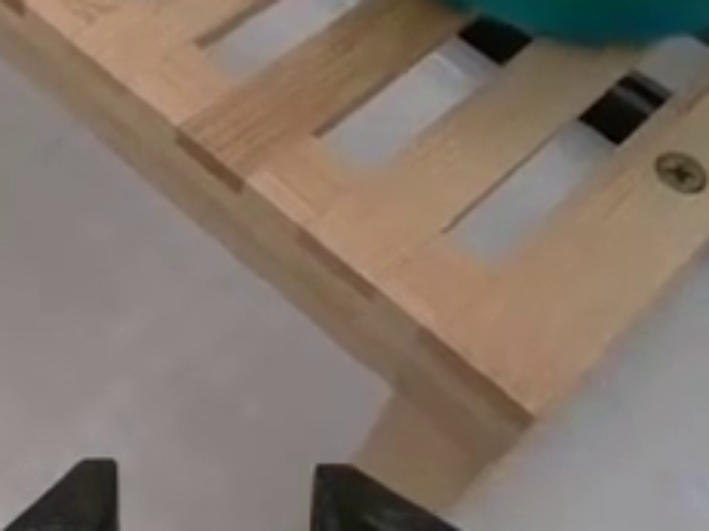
nearest to cam (pixel <345, 231>|pixel <90, 333>):
Pixel <345, 231>.
camera depth of pixel <486, 112>:
7 in.
greater camera distance (pixel <320, 219>, pixel <133, 391>):
Pixel <133, 391>.
